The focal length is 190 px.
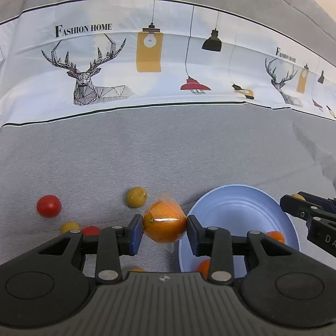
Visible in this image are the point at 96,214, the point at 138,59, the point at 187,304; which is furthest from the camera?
the point at 138,59

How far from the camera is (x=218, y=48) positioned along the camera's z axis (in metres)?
0.443

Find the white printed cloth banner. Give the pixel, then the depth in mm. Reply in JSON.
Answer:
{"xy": [145, 64], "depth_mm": 423}

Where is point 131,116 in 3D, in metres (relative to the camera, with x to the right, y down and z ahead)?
(-0.068, -0.097, 0.344)

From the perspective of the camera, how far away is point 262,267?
59 millimetres

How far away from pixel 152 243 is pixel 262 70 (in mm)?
608

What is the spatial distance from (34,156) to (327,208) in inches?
16.05

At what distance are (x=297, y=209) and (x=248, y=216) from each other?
4.80 inches

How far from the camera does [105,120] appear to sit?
0.327 m

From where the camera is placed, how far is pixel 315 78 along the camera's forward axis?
0.596m

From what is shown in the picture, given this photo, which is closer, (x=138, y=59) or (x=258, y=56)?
(x=138, y=59)

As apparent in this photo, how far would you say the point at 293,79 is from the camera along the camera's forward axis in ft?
1.878

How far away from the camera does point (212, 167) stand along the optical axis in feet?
1.045

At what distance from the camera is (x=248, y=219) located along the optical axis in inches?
10.66

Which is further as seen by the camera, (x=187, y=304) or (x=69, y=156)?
(x=69, y=156)

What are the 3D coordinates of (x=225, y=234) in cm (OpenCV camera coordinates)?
(3.0, 3.5, 9.4)

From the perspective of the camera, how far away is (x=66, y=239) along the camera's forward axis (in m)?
0.081

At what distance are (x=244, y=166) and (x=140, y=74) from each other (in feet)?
1.022
